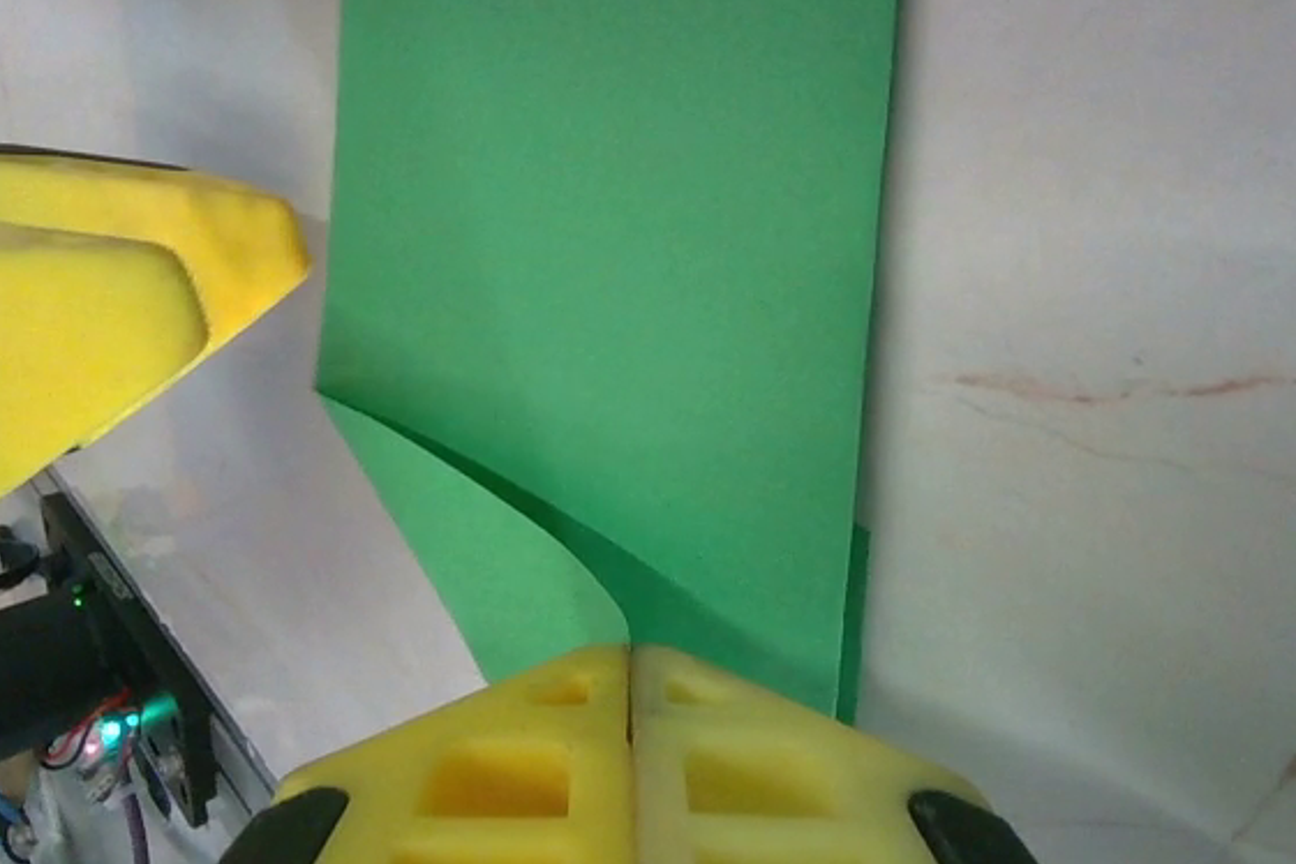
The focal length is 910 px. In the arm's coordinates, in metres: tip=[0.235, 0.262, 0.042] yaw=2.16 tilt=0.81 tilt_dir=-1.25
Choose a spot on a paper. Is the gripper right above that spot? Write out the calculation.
Paper: at (617, 42)
Going straight down, the gripper lands at: (796, 590)
Offset right in the picture ≈ -0.033 m
Offset up in the picture ≈ 0.066 m
Picture right, in the arm's axes = (cos(yaw), sin(yaw)) = (cos(2.16), sin(2.16)) = (-0.556, 0.831)
Picture up, in the arm's axes = (-sin(yaw), cos(yaw)) = (-0.831, -0.556)
Move = offset right * picture right + offset up * picture up = -0.033 * (-0.556, 0.831) + 0.066 * (-0.831, -0.556) = (-0.036, -0.064) m
Goal = tip + move = (0.235, 0.262) + (-0.036, -0.064) = (0.199, 0.198) m
Distance to move = sqrt((-0.036)^2 + (-0.064)^2) = 0.073 m
Lined up (within 0.02 m)? 0.073 >= 0.02, so no
